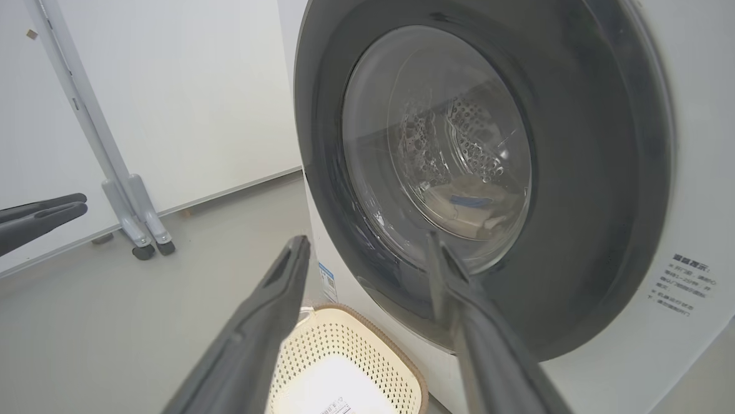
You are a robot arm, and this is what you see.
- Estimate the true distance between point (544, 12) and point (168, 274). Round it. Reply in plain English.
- About 102 centimetres, straight-line.
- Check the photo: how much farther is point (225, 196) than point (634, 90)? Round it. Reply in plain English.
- 110 centimetres, approximately.
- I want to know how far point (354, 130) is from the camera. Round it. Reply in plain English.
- Close to 46 centimetres.
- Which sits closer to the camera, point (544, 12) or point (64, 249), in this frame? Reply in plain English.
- Point (544, 12) is closer.
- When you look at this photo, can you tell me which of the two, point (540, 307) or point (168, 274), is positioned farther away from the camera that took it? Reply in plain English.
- Point (168, 274) sits farther back.
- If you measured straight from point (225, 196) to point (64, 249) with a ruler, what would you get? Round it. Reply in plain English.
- About 55 centimetres apart.
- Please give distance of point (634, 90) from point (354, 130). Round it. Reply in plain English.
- They're about 33 centimetres apart.
